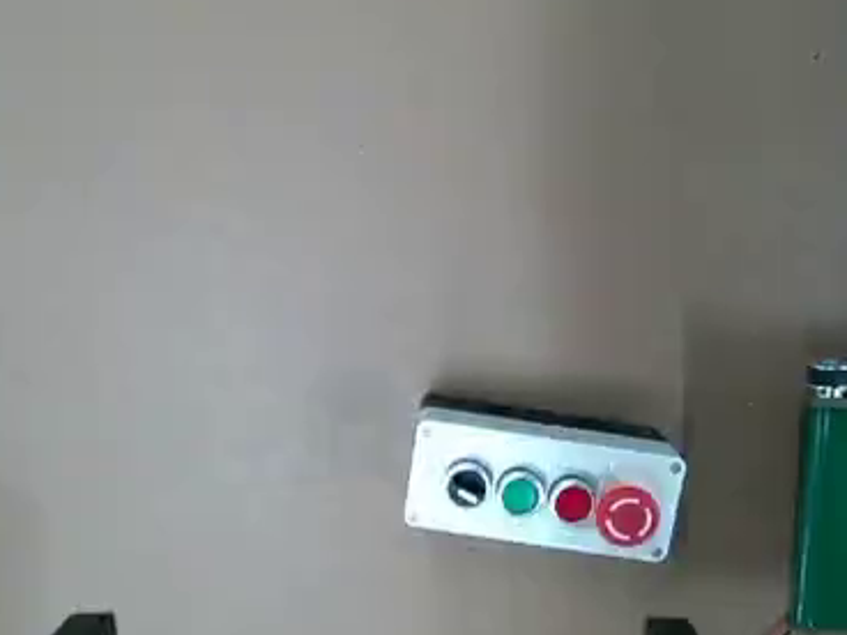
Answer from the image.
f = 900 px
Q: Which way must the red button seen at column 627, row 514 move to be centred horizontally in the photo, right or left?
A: Left.
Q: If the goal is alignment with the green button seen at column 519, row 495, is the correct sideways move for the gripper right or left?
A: Right.
